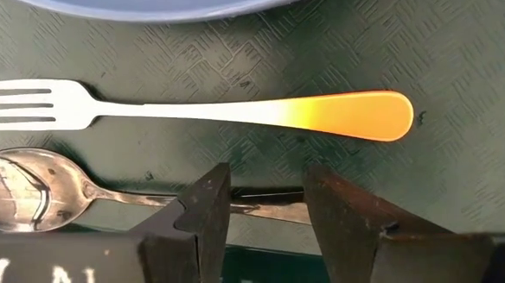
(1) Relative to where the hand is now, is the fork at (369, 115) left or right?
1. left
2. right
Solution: 2.
